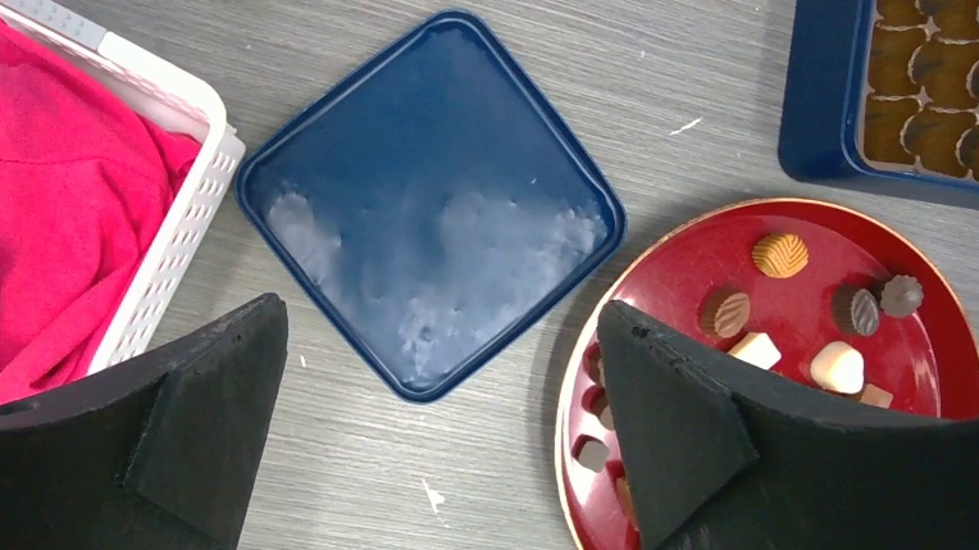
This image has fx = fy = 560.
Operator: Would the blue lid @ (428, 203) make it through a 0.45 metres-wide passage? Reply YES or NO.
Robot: YES.
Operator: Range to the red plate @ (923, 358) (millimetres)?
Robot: About 389 millimetres.
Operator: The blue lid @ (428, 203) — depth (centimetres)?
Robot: About 34.7 centimetres.
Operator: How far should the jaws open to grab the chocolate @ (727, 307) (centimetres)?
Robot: About 2.8 centimetres.
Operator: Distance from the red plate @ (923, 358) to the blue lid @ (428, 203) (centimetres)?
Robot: About 36.8 centimetres.
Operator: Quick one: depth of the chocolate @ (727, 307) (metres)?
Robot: About 0.355 metres.
